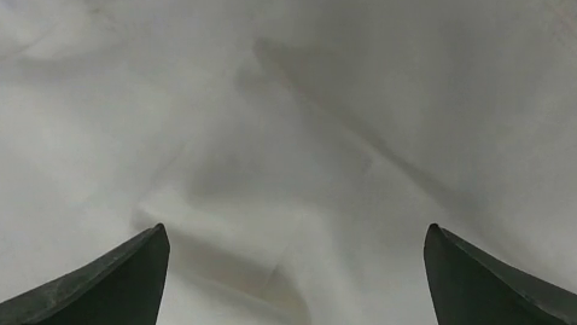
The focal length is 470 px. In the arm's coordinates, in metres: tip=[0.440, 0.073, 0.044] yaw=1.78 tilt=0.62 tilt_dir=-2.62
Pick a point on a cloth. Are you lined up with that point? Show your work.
Cloth: pixel (296, 75)
Going straight down, the gripper lands at: (312, 207)
Gap right in the picture ≈ -0.005 m
Gap up in the picture ≈ 0.048 m
Picture right, in the arm's axes = (cos(yaw), sin(yaw)) = (cos(1.78), sin(1.78)) = (-0.208, 0.978)
Picture up, in the arm's axes = (-sin(yaw), cos(yaw)) = (-0.978, -0.208)
Move = gap right × picture right + gap up × picture up = -0.005 × (-0.208, 0.978) + 0.048 × (-0.978, -0.208) = (-0.046, -0.015) m
Goal = tip + move = (0.440, 0.073) + (-0.046, -0.015) = (0.394, 0.058) m
Distance to move = √((-0.046)² + (-0.015)²) = 0.048 m
Lined up (within 0.02 m)? 0.048 ≥ 0.02, so no
